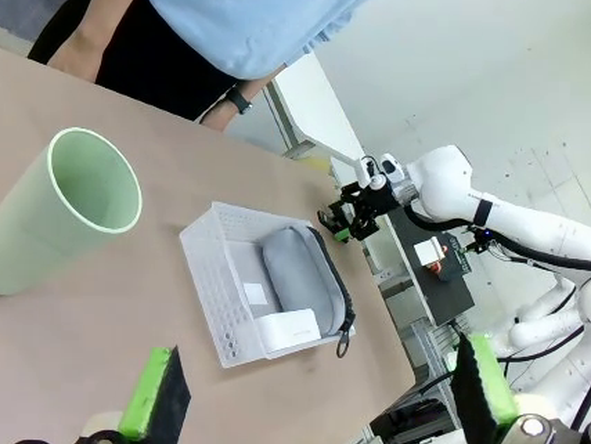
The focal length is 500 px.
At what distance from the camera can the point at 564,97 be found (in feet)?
9.966

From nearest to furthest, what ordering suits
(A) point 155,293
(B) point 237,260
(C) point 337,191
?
(A) point 155,293
(B) point 237,260
(C) point 337,191

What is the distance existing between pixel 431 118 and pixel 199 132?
115.83 inches

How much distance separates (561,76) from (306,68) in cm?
232.2

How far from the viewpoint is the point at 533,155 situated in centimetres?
309.7

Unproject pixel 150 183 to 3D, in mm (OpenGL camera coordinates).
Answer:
(-199, 52, -667)

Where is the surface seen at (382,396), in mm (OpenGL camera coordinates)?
(179, -358, -978)

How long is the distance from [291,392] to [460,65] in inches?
110.90

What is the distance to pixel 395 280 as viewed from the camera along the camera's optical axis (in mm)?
2068

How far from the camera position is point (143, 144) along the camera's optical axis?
0.691 metres

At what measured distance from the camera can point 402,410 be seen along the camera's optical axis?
2271 millimetres

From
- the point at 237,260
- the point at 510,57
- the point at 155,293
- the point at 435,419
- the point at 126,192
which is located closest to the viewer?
the point at 126,192

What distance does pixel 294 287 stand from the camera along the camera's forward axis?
2.575ft

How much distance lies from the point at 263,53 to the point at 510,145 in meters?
2.831

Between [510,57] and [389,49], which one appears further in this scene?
[510,57]

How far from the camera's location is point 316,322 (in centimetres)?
71.2

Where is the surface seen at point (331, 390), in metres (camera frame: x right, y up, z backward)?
(0.062, -0.286, -0.818)

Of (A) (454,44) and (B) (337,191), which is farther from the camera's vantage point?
(A) (454,44)

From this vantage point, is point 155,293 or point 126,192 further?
point 155,293

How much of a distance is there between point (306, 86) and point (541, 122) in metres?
2.245

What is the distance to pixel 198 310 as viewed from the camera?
2.078 feet

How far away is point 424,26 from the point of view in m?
2.494

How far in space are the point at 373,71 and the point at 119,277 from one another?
244.2cm
